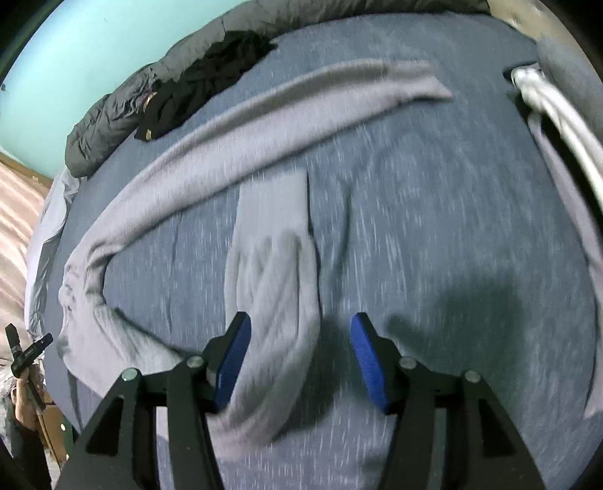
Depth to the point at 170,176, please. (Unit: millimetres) 297
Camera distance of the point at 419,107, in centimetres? 20.3
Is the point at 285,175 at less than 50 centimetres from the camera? yep
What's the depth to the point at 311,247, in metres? 0.197
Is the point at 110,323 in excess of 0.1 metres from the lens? yep
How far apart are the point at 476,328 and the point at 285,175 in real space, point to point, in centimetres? 22.4
